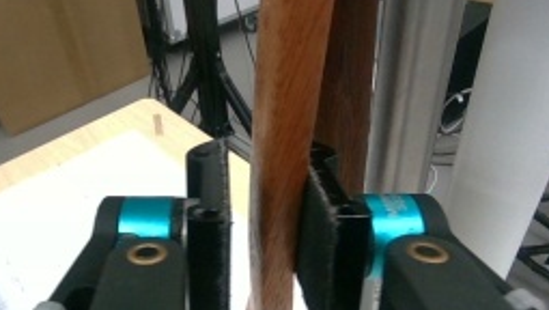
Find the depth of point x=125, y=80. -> 2.23 metres
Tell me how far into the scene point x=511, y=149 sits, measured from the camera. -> 0.10 metres
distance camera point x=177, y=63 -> 2.34 metres
